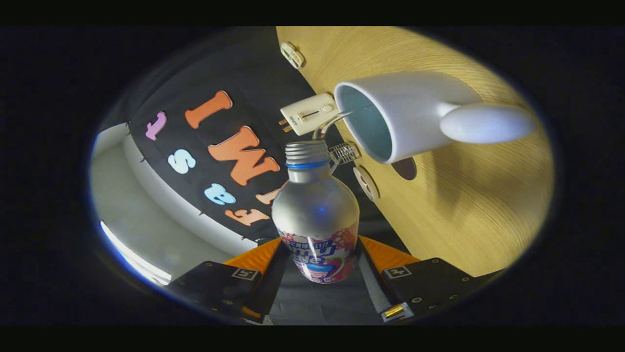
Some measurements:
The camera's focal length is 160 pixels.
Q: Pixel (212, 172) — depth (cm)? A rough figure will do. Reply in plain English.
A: Looking through the camera, pixel (212, 172) is about 88 cm away.
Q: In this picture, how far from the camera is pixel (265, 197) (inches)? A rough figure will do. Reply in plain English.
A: The camera is separated from pixel (265, 197) by 44 in.
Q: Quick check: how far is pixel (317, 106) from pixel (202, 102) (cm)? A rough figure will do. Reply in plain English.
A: The 3D distance between pixel (317, 106) and pixel (202, 102) comes to 65 cm.
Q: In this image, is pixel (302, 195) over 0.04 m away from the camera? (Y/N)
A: Y
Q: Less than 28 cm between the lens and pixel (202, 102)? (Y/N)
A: N
